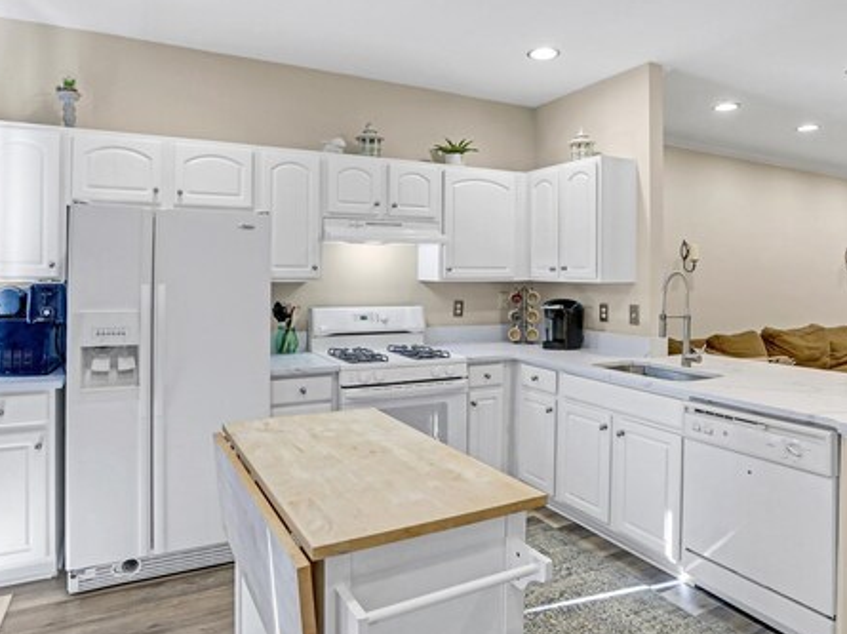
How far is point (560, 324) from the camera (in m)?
4.01
